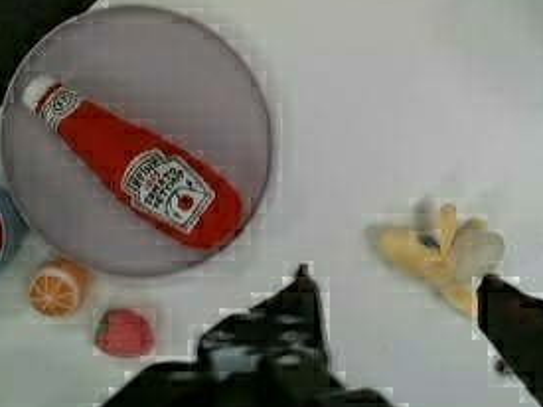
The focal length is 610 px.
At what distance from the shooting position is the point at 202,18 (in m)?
0.595

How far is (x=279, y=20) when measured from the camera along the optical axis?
594 mm

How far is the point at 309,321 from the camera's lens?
0.130 metres

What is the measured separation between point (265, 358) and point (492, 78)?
0.553 metres

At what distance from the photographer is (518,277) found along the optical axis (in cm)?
59.7

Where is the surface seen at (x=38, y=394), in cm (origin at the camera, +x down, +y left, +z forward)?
(18.5, 22.6, 60.2)

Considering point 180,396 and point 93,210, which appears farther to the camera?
point 93,210

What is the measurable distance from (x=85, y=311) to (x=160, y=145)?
0.603 feet

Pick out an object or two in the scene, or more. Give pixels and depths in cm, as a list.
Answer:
- ketchup bottle [137, 174]: 53.0 cm
- strawberry [123, 332]: 56.3 cm
- orange slice [58, 289]: 55.9 cm
- grey plate [83, 70]: 59.2 cm
- white table [407, 87]: 59.4 cm
- peeled banana [441, 249]: 57.8 cm

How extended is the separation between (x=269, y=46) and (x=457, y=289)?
0.297 metres

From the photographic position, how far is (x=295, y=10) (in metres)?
0.594

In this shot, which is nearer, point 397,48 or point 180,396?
point 180,396

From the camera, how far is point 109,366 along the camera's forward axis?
601mm

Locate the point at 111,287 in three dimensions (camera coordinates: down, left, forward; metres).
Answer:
(0.082, 0.155, 0.599)

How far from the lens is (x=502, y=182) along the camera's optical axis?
1.956 ft

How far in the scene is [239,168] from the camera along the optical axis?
0.591 m

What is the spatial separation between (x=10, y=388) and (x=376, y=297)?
0.366 metres
